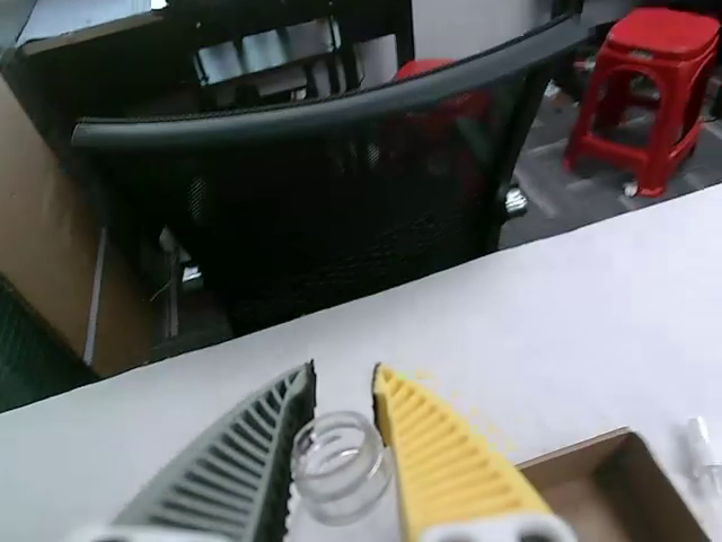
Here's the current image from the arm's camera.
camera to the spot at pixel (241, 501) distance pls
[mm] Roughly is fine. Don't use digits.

Eighty-two millimetres.

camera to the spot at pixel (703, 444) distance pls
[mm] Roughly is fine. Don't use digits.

Three hundred fifty-seven millimetres.

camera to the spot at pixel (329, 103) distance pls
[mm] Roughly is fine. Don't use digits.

Four hundred twenty-two millimetres.

